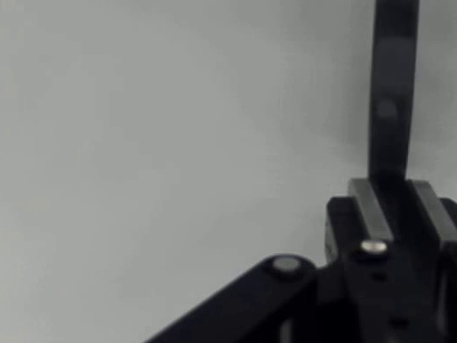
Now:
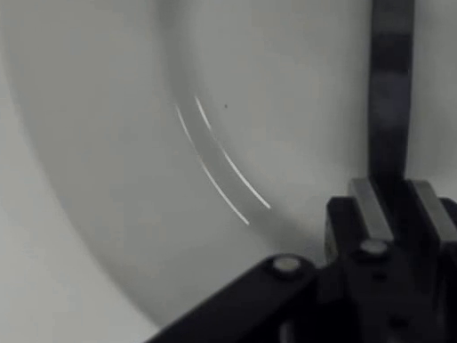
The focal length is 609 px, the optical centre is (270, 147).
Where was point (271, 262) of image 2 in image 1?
on the gripper
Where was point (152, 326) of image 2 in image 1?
out of view
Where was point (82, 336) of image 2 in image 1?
out of view
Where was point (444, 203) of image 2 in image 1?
on the gripper
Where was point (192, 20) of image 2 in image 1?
out of view
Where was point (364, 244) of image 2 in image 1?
on the gripper
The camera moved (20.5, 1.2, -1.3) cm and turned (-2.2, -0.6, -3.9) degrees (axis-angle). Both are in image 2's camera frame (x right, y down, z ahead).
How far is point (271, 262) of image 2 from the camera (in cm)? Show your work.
Same point in image 1: it moves with the camera, so can't triangulate
Estimated depth ≈ 12.3 cm
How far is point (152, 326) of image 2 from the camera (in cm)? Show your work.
Same point in image 1: out of view, so can't triangulate
Estimated depth ≈ 20.3 cm
